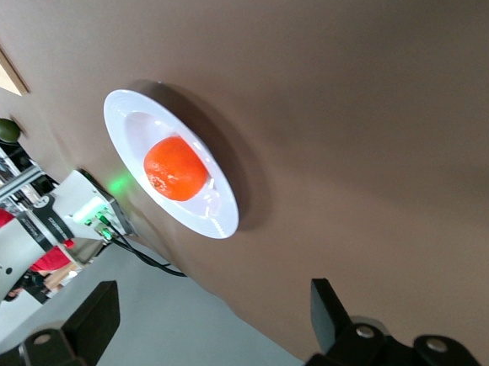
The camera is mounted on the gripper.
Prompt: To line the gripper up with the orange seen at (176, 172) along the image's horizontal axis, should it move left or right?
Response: Left.

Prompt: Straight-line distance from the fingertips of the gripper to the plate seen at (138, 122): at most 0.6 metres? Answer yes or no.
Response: Yes.

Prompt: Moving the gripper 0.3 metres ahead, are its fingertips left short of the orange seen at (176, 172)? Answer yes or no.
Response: No.

